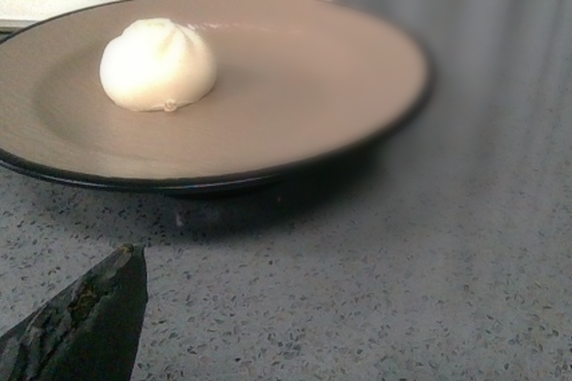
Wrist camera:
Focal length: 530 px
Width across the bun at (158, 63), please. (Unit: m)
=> roughly 0.056 meters
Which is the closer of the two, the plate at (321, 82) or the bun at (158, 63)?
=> the bun
